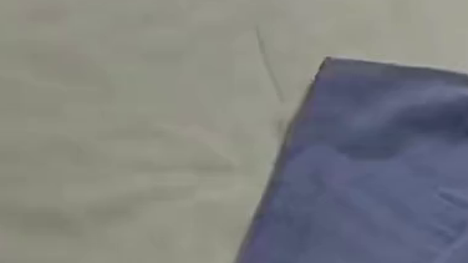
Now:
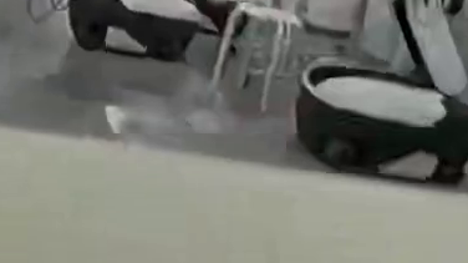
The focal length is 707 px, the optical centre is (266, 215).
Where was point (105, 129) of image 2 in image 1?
out of view
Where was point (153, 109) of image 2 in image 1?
out of view
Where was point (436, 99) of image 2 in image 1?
out of view
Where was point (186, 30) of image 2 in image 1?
out of view
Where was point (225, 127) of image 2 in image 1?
out of view
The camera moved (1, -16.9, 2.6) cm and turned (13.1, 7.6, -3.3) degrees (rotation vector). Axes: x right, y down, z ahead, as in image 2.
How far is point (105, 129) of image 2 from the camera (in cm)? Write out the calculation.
Same point in image 1: out of view, so can't triangulate
Estimated depth ≈ 260.6 cm
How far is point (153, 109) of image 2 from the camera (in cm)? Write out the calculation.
Same point in image 1: out of view, so can't triangulate
Estimated depth ≈ 294.2 cm
